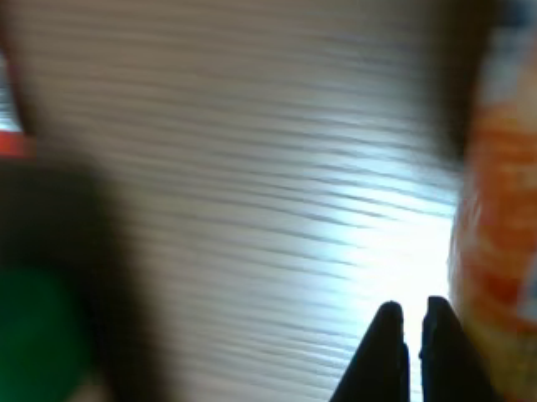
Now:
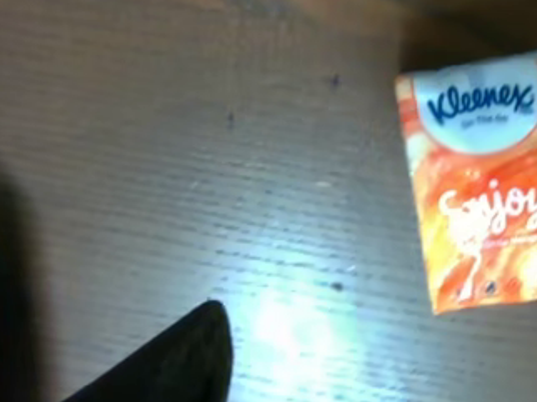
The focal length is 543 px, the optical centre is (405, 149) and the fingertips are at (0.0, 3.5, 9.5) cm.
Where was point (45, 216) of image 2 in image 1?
[142, 206]
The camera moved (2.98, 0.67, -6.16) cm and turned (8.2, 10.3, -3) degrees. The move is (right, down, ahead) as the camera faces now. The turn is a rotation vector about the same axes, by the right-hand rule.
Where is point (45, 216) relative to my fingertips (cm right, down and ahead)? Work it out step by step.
Same point in image 1: (142, 206)
Lens distortion: small
Without the rotation = (142, 206) rotated by (-8.2, -10.3, 3) degrees = (-6, 279)
Parallax in y = 279 - 216 = 63 px
Pixels from centre = 279 - 149 = 130 px
Depth = (focal length × move down - pixels from centre × move ahead) / parallax = (543 × 0.67 - 130 × (-6.16)) / 63 = (363.81 - (-800.8)) / 63 = 1164.61 / 63 = 18.5 cm
Right of the camera = (x - centre x) × depth / focal length = (45 - 405) × 18.5 / 543 = -12.3 cm
Down from the camera = (y - centre y) × depth / focal length = (216 - 149) × 18.5 / 543 = 2.3 cm
From the fingertips = (right, down, depth) - fingertips = (-12.3, 2.3, 18.5) - (0.0, 3.5, 9.5) = (-12.3, -1.2, 9.0) cm
Between the fingers? no
